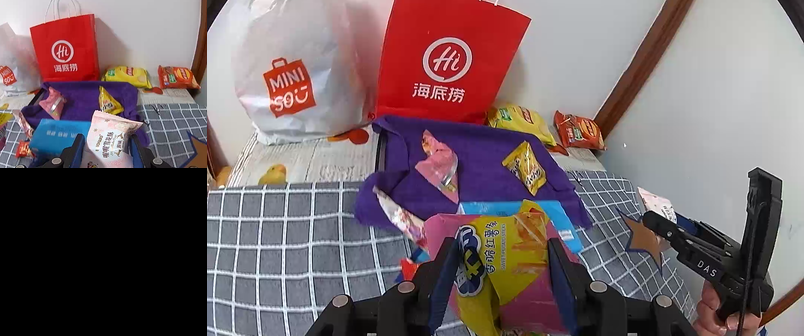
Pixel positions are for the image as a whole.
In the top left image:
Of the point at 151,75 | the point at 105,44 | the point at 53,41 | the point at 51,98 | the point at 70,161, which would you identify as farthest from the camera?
the point at 151,75

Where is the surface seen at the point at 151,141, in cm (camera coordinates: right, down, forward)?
(11.5, 13.4, 26.1)

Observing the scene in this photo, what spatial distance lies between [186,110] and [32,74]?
600 millimetres

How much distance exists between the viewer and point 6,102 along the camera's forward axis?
1.443ft

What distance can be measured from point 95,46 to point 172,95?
1.130ft

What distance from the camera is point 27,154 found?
22.7 centimetres

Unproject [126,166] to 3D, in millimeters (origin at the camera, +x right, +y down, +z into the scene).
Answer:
(18, 65, 83)

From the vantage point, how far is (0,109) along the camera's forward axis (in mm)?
384

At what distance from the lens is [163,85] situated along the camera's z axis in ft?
1.526

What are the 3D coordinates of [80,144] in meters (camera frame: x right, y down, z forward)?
(-0.019, 0.049, 0.093)

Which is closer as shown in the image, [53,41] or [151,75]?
[53,41]

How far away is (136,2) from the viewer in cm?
40.2

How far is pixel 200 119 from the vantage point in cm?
30.6

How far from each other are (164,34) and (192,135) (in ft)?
1.328

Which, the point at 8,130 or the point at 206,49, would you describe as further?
the point at 206,49

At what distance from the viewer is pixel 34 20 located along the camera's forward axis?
1.453 feet

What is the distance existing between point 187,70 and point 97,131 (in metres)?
0.553

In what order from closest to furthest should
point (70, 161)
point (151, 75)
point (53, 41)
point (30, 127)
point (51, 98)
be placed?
point (70, 161), point (30, 127), point (51, 98), point (53, 41), point (151, 75)

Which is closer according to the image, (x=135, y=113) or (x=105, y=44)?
(x=135, y=113)

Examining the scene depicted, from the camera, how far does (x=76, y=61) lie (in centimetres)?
44.0

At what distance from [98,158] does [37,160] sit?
187mm

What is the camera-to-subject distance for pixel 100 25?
468mm

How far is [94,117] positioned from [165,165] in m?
0.083
